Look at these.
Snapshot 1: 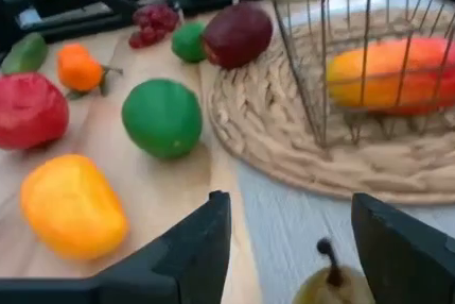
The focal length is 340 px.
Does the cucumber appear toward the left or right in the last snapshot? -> left
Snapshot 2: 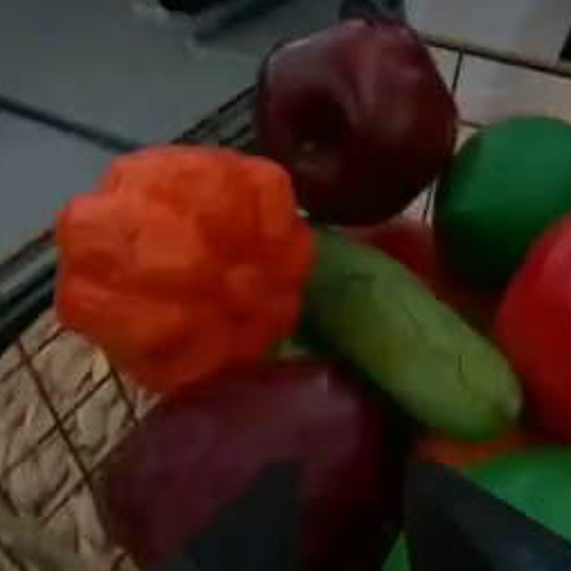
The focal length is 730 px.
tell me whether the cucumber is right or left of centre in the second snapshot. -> right
